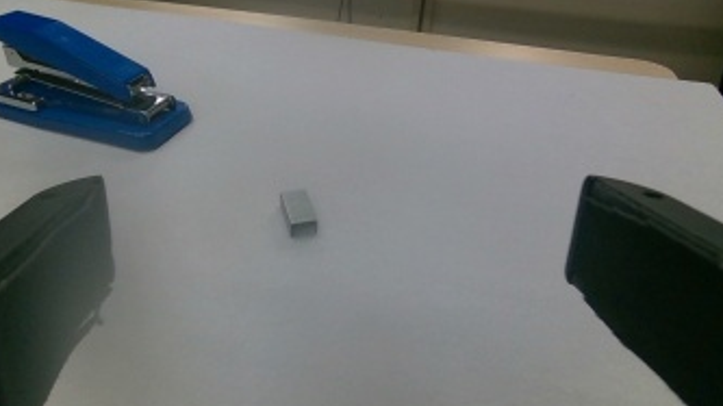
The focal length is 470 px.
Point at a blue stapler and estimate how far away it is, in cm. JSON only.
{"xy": [79, 92], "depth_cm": 29.1}
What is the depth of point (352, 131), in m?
0.293
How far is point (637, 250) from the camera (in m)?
0.071
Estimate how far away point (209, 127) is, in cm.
29.7
